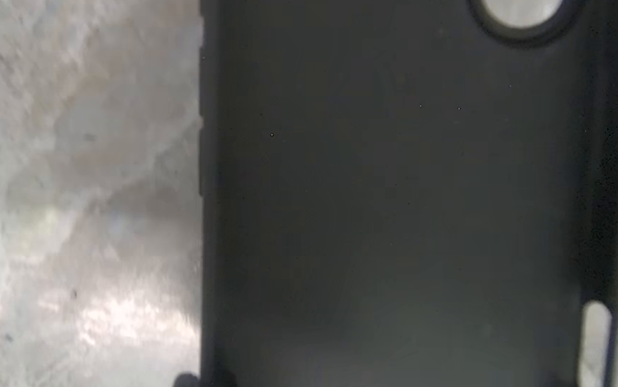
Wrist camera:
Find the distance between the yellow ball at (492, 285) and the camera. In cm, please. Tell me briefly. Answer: I can't find the yellow ball in this picture.
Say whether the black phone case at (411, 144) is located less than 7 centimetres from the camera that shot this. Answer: Nope.
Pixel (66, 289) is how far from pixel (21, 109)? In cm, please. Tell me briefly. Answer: Straight-line distance, pixel (21, 109) to pixel (66, 289): 4.7 centimetres.
